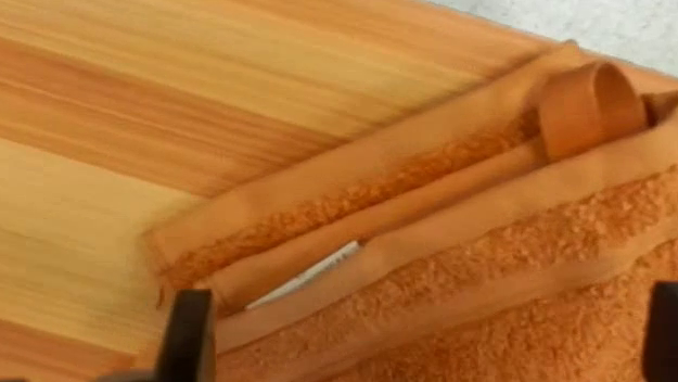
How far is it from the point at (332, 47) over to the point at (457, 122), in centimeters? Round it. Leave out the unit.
4

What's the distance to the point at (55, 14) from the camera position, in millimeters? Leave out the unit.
243

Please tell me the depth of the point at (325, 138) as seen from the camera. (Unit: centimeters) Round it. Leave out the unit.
25

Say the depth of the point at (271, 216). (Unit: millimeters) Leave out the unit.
248

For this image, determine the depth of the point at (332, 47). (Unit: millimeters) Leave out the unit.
244

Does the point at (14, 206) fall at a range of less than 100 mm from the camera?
no

